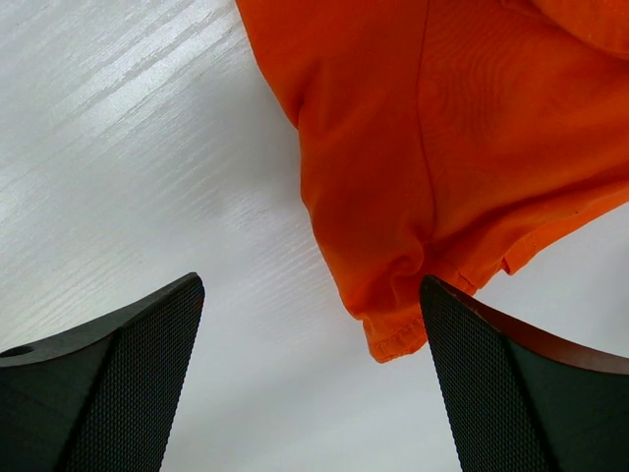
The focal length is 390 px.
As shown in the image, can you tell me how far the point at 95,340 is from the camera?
0.268 ft

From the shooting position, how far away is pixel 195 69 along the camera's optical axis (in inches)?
5.74

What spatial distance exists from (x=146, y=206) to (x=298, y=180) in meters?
0.069

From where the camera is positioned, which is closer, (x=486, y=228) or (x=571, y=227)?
(x=486, y=228)

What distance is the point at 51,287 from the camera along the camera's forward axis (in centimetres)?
19.1

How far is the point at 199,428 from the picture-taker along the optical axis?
0.259 metres

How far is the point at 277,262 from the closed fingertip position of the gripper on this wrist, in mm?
48

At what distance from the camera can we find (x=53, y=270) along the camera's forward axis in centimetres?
18.6

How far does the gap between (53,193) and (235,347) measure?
0.121 metres

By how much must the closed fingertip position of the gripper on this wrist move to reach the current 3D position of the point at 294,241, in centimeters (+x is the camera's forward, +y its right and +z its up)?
(4.0, -0.8, 1.5)

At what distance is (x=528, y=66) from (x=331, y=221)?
91 mm

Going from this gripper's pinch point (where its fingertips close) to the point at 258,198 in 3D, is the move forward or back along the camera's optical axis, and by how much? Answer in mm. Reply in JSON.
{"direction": "forward", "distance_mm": 26}

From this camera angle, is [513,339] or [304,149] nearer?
[513,339]

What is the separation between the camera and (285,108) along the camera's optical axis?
0.494 feet

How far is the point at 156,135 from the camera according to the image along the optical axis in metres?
0.157

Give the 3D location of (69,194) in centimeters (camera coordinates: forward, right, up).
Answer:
(16.7, -10.8, 1.8)

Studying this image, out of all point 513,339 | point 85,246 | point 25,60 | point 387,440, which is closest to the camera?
point 513,339

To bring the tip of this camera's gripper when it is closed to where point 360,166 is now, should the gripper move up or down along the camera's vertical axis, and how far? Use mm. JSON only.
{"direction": "up", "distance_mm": 45}

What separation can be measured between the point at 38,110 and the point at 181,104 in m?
0.055

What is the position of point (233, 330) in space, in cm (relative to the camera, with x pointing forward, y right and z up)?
(21.6, -4.6, -5.3)

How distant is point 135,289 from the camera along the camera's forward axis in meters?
0.196

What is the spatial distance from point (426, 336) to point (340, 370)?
0.289ft

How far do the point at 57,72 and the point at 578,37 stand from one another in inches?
7.30

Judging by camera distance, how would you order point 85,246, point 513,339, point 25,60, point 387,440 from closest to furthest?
point 513,339
point 25,60
point 85,246
point 387,440

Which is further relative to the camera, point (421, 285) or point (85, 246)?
point (85, 246)

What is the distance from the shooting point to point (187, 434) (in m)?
0.261

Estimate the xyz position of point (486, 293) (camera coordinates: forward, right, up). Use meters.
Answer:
(0.217, 0.097, -0.033)
